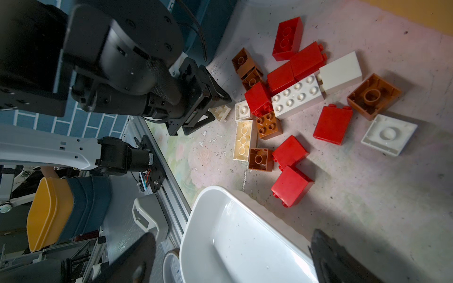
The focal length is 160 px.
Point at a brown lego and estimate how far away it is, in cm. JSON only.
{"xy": [376, 94], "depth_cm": 17.1}
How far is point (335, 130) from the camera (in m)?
0.190
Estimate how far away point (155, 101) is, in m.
0.202
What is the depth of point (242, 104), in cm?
29.1
